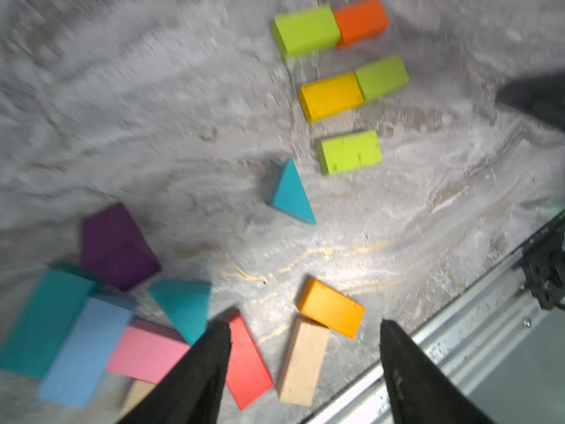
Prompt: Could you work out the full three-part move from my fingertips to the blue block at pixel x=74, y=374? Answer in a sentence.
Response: To bring the fingertips to the blue block at pixel x=74, y=374, the gripper must move 15.1 centimeters left, 7.7 centimeters down and 2.8 centimeters forward.

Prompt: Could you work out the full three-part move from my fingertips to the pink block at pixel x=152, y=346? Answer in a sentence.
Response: To bring the fingertips to the pink block at pixel x=152, y=346, the gripper must move 10.9 centimeters left, 7.6 centimeters down and 4.5 centimeters forward.

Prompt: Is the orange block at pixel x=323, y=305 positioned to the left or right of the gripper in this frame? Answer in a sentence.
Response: In the photo, the orange block at pixel x=323, y=305 is found to the right of the gripper.

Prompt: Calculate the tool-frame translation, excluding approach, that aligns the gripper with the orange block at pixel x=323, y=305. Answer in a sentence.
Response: The in-plane displacement from the gripper axis to the orange block at pixel x=323, y=305 amounts to 1.6 centimeters right and 8.3 centimeters down.

